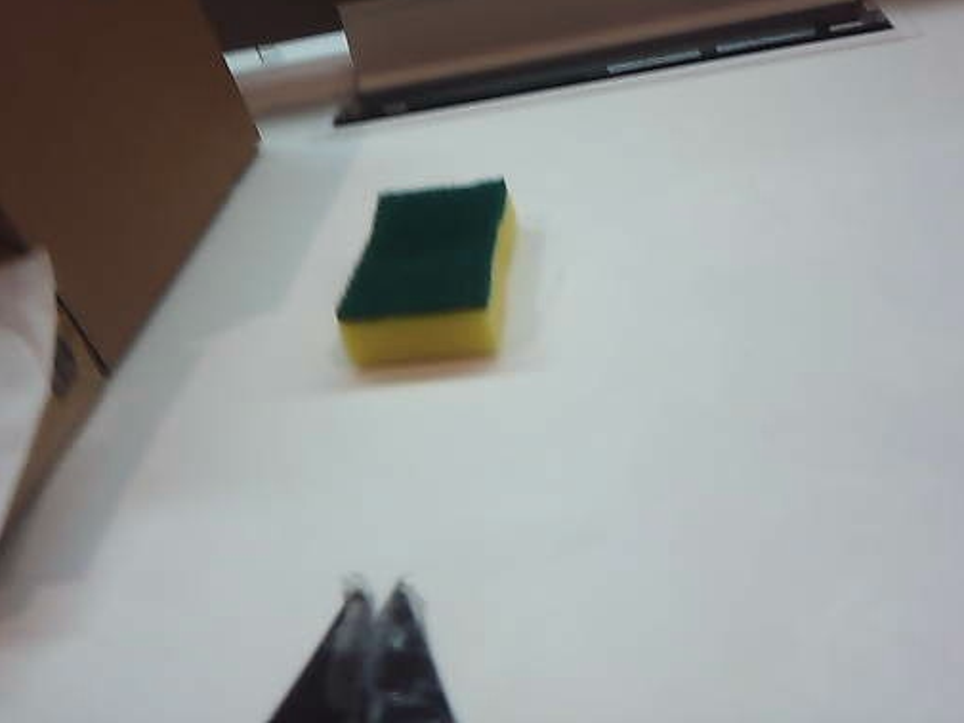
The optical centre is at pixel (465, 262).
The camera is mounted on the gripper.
hey, could you tell me where the sponge is compared to the gripper's fingertips? i'd like x, y, z in mm, with the camera's axes being x right, y up, z backward.
-8, 25, -291
